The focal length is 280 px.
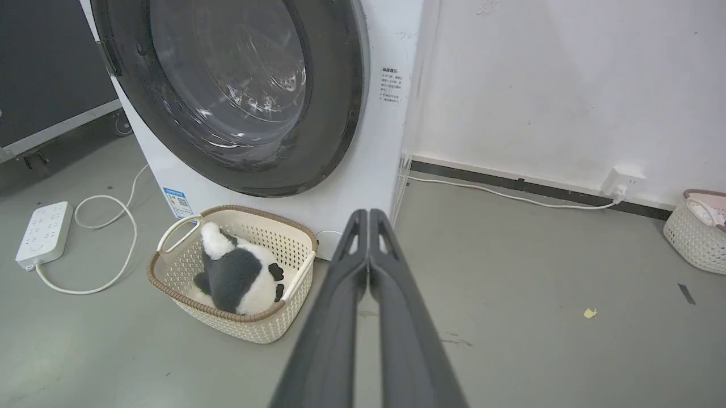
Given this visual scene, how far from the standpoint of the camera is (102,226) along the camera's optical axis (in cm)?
80.0

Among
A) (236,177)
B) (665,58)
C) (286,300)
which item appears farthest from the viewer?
(665,58)

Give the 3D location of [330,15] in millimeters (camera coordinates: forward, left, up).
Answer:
(340, 38, 228)

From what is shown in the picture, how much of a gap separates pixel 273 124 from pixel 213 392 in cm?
50.6

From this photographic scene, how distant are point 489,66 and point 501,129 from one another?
20.7 centimetres

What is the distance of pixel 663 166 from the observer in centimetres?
82.7

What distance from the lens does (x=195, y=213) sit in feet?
2.449

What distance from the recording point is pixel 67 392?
0.471m

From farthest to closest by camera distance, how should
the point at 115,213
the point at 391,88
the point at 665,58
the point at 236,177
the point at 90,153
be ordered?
the point at 90,153 > the point at 115,213 > the point at 665,58 > the point at 236,177 > the point at 391,88

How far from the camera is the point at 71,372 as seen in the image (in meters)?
0.499

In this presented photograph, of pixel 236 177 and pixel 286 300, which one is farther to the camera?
pixel 236 177

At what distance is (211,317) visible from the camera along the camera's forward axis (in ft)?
1.621

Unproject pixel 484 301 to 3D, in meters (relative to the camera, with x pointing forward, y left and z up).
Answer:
(0.669, -0.298, -0.243)

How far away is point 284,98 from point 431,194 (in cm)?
65.0

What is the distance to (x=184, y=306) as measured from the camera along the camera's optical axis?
514 mm

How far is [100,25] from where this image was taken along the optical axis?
43.9 centimetres

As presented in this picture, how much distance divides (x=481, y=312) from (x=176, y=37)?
0.839 m

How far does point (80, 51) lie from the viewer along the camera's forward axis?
0.958 metres

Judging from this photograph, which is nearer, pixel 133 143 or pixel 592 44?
pixel 592 44

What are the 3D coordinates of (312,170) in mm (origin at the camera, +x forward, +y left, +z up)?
(473, 82, 52)

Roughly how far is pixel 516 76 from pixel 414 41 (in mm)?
609

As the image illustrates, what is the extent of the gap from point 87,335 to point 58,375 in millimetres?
82

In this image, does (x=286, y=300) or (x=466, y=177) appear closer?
(x=286, y=300)
